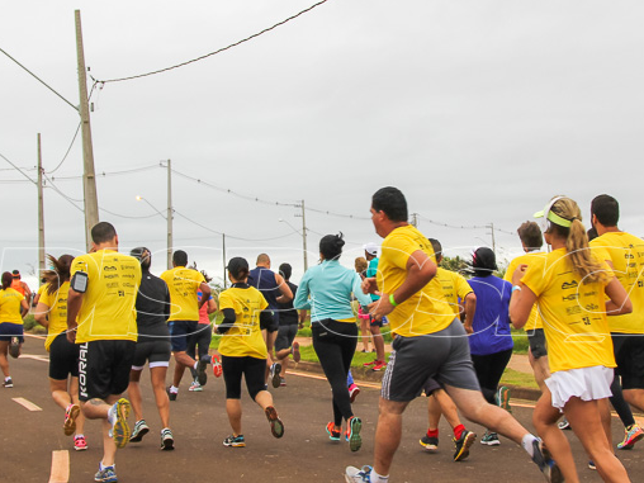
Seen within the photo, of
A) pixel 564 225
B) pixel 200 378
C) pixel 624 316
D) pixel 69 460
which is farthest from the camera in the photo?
pixel 200 378

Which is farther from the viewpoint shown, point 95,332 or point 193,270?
point 193,270

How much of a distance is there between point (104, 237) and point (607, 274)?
4.82m

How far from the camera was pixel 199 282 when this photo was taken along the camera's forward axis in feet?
43.0

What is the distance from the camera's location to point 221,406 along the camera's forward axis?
1365cm

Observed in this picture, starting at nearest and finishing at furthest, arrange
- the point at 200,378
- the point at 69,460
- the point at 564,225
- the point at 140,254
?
the point at 564,225
the point at 69,460
the point at 140,254
the point at 200,378

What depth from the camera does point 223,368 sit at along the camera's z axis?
378 inches

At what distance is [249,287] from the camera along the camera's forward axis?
1013 cm

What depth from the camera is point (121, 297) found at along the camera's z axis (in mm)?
8573

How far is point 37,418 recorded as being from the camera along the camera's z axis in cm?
1253

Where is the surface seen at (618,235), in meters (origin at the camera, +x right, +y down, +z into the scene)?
(2.41, -0.05, 7.54)

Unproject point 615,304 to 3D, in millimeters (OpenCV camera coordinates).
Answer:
(1932, 418, 6108)

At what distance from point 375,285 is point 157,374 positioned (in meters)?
3.23

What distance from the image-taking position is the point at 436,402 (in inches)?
355

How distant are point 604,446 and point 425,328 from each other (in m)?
1.57

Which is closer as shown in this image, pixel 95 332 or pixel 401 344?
pixel 401 344

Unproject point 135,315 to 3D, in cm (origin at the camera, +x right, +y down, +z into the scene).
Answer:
(-177, 70, 874)

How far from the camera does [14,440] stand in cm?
1068

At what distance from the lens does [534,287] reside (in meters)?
5.78

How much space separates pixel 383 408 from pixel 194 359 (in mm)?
8789

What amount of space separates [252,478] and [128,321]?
185 centimetres

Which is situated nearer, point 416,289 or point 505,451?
point 416,289

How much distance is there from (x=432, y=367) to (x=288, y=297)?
20.5 feet
